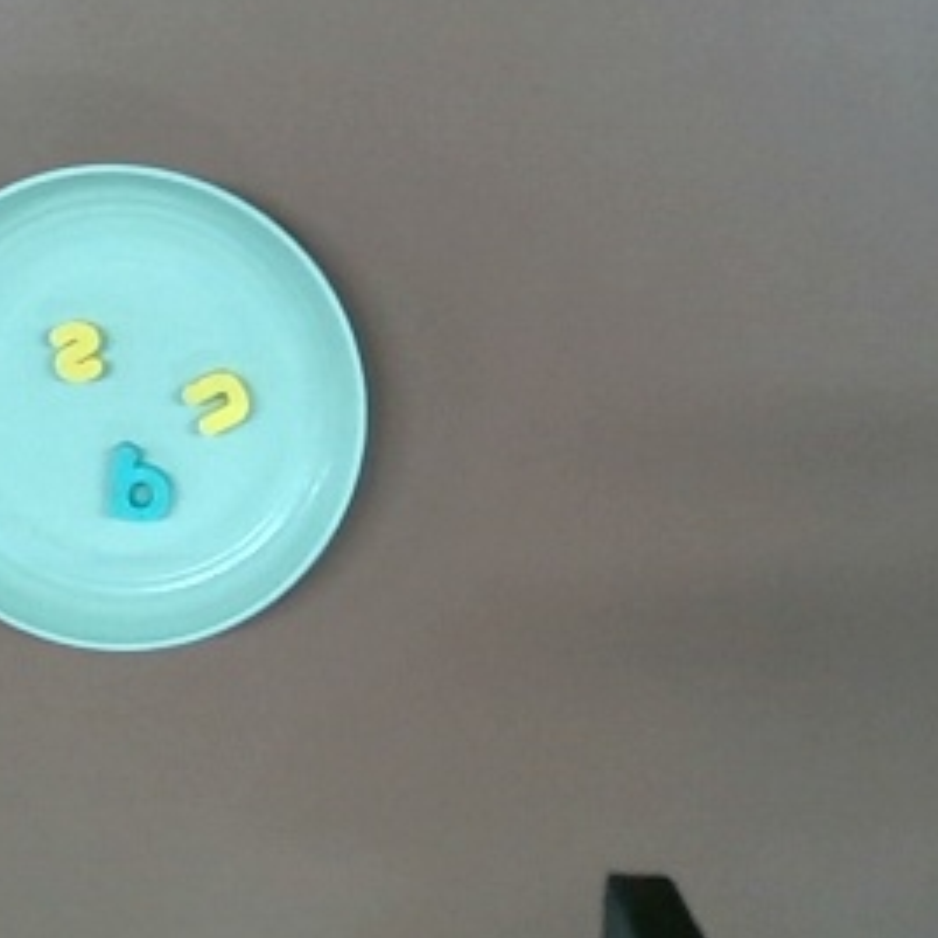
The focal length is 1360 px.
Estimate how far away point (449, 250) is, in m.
0.55
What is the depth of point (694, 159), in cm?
54.1
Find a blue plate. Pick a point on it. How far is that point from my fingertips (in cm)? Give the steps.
Where the fingertips would meet: pixel (217, 904), depth ≈ 16.4 cm
Blue plate: pixel (54, 474), depth ≈ 56.3 cm
Ahead = object depth - fingertip depth = 56.3 - 16.4 = 39.9 cm
Right of the fingertips ≈ -9.4 cm
Down from the fingertips ≈ -3.4 cm
Straight-line distance = √(ahead² + right² + down²) = √(39.9² + (-9.4)² + (-3.4)²) = 41.1 cm
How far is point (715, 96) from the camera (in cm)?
53.6
